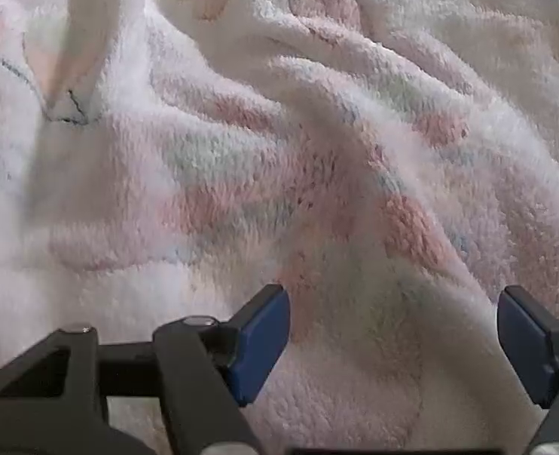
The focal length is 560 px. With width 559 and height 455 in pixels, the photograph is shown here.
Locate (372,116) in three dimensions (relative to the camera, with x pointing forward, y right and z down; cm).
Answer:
(21.8, 3.6, -4.4)

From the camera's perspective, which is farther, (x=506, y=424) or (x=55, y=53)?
(x=55, y=53)

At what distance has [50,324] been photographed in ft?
0.583

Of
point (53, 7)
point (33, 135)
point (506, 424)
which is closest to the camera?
point (506, 424)

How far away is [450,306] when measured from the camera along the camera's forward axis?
169mm

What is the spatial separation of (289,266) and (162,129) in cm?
8.5

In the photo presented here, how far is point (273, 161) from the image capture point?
0.221m

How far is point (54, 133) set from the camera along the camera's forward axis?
0.260m

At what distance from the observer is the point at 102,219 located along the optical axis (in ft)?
0.665

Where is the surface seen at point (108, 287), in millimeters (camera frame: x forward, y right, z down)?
(185, -58, 21)

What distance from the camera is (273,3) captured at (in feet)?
1.008

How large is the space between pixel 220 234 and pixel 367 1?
7.13 inches

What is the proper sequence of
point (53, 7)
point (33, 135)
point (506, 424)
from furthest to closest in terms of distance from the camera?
point (53, 7)
point (33, 135)
point (506, 424)

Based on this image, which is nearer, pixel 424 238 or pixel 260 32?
pixel 424 238

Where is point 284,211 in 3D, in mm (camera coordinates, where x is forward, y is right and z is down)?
(207, 2, -6)

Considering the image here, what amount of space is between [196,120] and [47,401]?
0.180 metres

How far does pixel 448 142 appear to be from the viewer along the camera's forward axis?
21.4 cm

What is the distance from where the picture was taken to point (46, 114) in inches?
10.67

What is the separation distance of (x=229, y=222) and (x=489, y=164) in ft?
0.336

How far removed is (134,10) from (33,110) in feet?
0.294

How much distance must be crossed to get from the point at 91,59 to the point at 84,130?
6.6cm

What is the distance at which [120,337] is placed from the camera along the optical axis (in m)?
0.173

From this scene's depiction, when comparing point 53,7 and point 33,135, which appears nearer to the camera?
point 33,135
